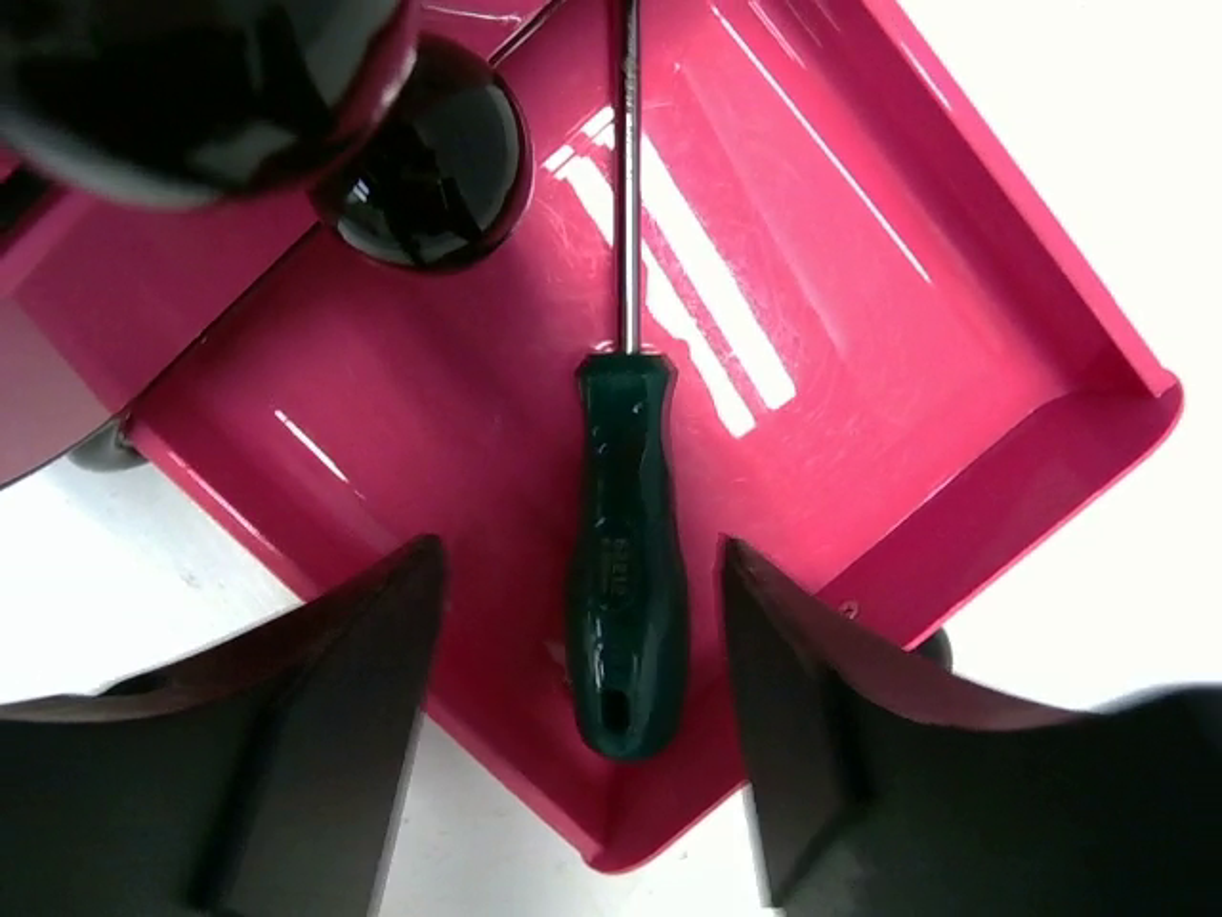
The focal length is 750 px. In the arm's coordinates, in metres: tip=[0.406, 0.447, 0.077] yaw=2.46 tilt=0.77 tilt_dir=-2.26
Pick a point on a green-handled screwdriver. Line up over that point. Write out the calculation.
Green-handled screwdriver: pixel (627, 554)
Where the gripper would land: (584, 527)
Gap right in the picture ≈ 0.010 m
Gap up in the picture ≈ -0.006 m
Picture right, in the arm's axes = (cos(yaw), sin(yaw)) = (cos(2.46), sin(2.46)) = (-0.777, 0.630)
Picture up, in the arm's axes = (-sin(yaw), cos(yaw)) = (-0.630, -0.777)
Move = gap right × picture right + gap up × picture up = 0.010 × (-0.777, 0.630) + (-0.006) × (-0.630, -0.777) = (-0.004, 0.011) m
Target = tip + move = (0.406, 0.447) + (-0.004, 0.011) = (0.402, 0.458) m
Length of the move = √((-0.004)² + 0.011²) = 0.012 m
Lined up before moving (within 0.02 m)? 0.012 < 0.02, so yes
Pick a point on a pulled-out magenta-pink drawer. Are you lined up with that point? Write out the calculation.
Pulled-out magenta-pink drawer: pixel (917, 325)
Where the gripper would land: (584, 527)
Gap right in the picture ≈ 0.084 m
Gap up in the picture ≈ 0.049 m
Picture right, in the arm's axes = (cos(yaw), sin(yaw)) = (cos(2.46), sin(2.46)) = (-0.777, 0.630)
Picture up, in the arm's axes = (-sin(yaw), cos(yaw)) = (-0.630, -0.777)
Move = gap right × picture right + gap up × picture up = 0.084 × (-0.777, 0.630) + 0.049 × (-0.630, -0.777) = (-0.096, 0.015) m
Target = tip + move = (0.406, 0.447) + (-0.096, 0.015) = (0.310, 0.462) m
Length of the move = √((-0.096)² + 0.015²) = 0.097 m
Lined up (within 0.02 m)? 0.097 ≥ 0.02, so no
